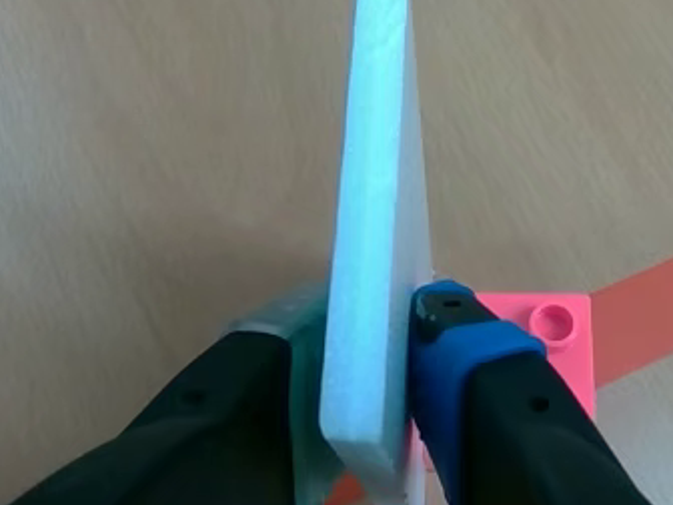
Q: Range to the point at column 395, row 119 (metres)? Digits only.
A: 0.095
Q: Estimate depth: the point at column 193, row 177. Report lengths in metres. Digits only.
A: 0.189
Q: camera to the point at column 601, row 477 longer than camera to the point at column 1, row 283?
A: Nope.
